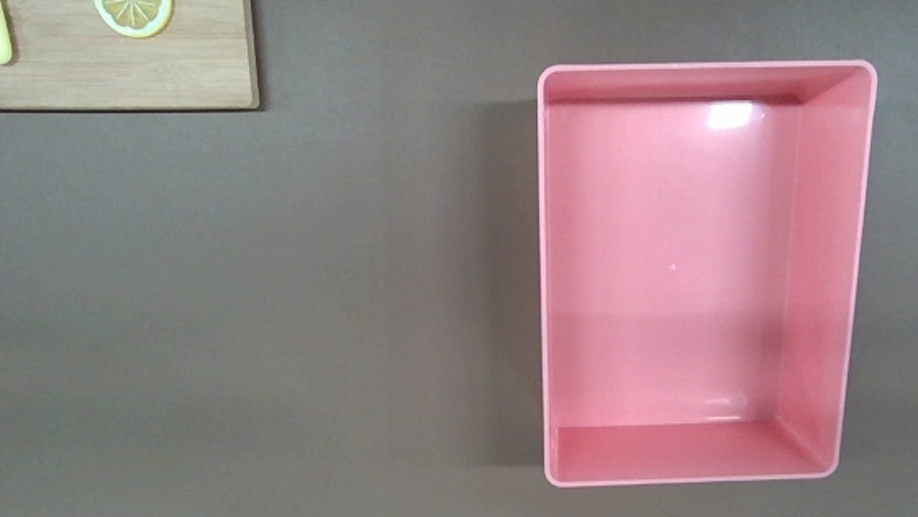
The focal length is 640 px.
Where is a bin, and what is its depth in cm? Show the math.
Position in the image: (689, 265)
Endpoints: (541, 276), (858, 271)
Span in the image = sqrt((858 - 541)^2 + (276 - 271)^2) = 317 px
Physical span: about 25.7 cm
Distance from the camera = focal length * physical span / span in the image = 640 * 25.7 / 317 = 51.9 cm
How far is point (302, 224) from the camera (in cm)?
55.9
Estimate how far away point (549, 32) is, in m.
0.525
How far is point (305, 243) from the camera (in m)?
0.563
